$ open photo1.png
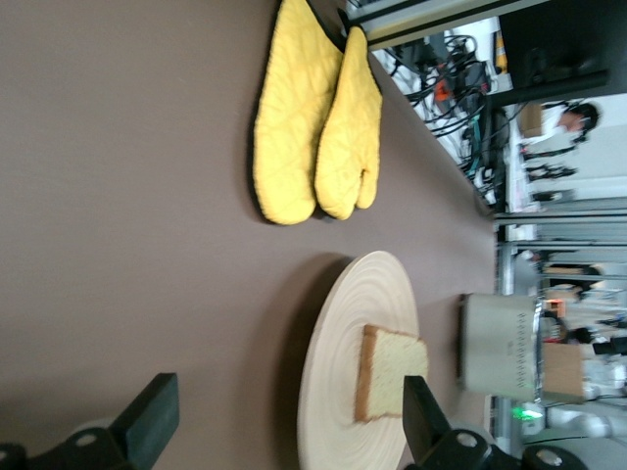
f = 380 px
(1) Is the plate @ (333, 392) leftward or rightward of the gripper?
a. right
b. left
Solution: a
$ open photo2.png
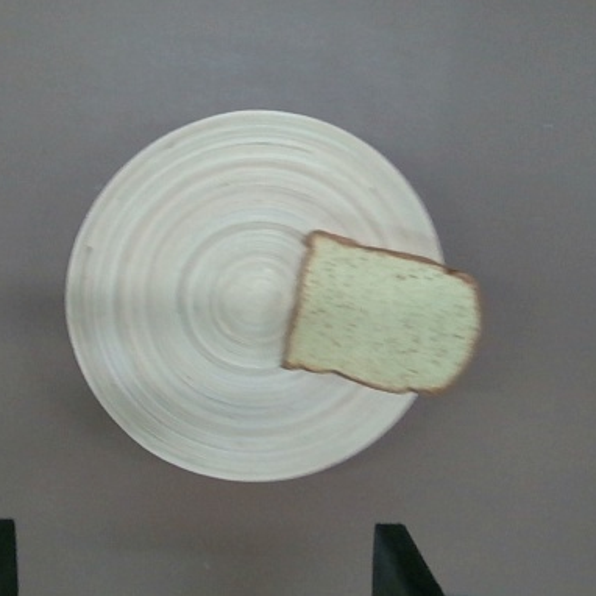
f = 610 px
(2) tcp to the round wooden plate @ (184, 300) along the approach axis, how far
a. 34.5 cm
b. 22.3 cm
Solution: a
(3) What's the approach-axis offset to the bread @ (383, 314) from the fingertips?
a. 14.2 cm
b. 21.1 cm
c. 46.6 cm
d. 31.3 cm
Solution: d
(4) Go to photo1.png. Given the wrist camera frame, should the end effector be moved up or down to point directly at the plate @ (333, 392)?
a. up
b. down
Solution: b
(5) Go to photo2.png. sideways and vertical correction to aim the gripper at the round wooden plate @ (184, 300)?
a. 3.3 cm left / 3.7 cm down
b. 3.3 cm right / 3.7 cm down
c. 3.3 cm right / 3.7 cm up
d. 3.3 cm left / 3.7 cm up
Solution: d
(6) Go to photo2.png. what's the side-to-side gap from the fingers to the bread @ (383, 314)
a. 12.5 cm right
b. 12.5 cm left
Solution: a
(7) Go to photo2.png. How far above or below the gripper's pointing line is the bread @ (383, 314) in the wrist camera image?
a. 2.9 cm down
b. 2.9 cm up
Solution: b
